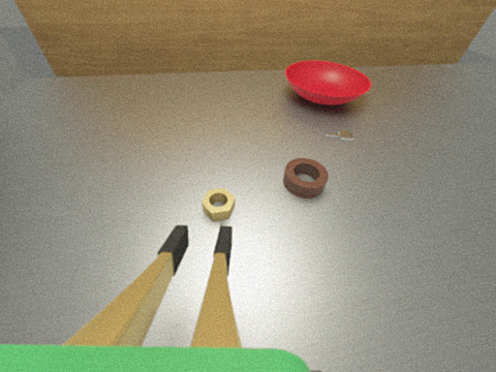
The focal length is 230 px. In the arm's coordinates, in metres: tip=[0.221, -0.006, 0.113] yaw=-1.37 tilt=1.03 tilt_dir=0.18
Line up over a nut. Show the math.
Nut: pixel (218, 198)
Going straight down, the gripper lands at: (211, 276)
Offset right in the image ≈ -0.001 m
Offset up in the image ≈ 0.086 m
Image right, in the arm's axes = (cos(yaw), sin(yaw)) = (cos(-1.37), sin(-1.37)) = (0.199, -0.980)
Image up, in the arm's axes = (-sin(yaw), cos(yaw)) = (0.980, 0.199)
Move = offset right × image right + offset up × image up = -0.001 × (0.199, -0.980) + 0.086 × (0.980, 0.199) = (0.084, 0.018) m
Target = tip + move = (0.221, -0.006) + (0.084, 0.018) = (0.305, 0.012) m
Length of the move = √(0.084² + 0.018²) = 0.086 m
Lined up before the move (within 0.02 m)? 0.086 ≥ 0.02, so no
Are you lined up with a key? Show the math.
Key: pixel (342, 135)
Going straight down, the gripper lands at: (211, 276)
Offset right in the image ≈ 0.183 m
Offset up in the image ≈ 0.228 m
Image right, in the arm's axes = (cos(yaw), sin(yaw)) = (cos(-1.37), sin(-1.37)) = (0.199, -0.980)
Image up, in the arm's axes = (-sin(yaw), cos(yaw)) = (0.980, 0.199)
Move = offset right × image right + offset up × image up = 0.183 × (0.199, -0.980) + 0.228 × (0.980, 0.199) = (0.260, -0.134) m
Target = tip + move = (0.221, -0.006) + (0.260, -0.134) = (0.481, -0.140) m
Length of the move = √(0.260² + (-0.134)²) = 0.292 m
Lined up (within 0.02 m)? 0.292 ≥ 0.02, so no
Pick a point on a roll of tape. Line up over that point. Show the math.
Roll of tape: pixel (306, 170)
Going straight down, the gripper lands at: (211, 276)
Offset right in the image ≈ 0.110 m
Offset up in the image ≈ 0.138 m
Image right, in the arm's axes = (cos(yaw), sin(yaw)) = (cos(-1.37), sin(-1.37)) = (0.199, -0.980)
Image up, in the arm's axes = (-sin(yaw), cos(yaw)) = (0.980, 0.199)
Move = offset right × image right + offset up × image up = 0.110 × (0.199, -0.980) + 0.138 × (0.980, 0.199) = (0.157, -0.080) m
Target = tip + move = (0.221, -0.006) + (0.157, -0.080) = (0.378, -0.086) m
Length of the move = √(0.157² + (-0.080)²) = 0.176 m
Lined up before the move (within 0.02 m)? 0.176 ≥ 0.02, so no
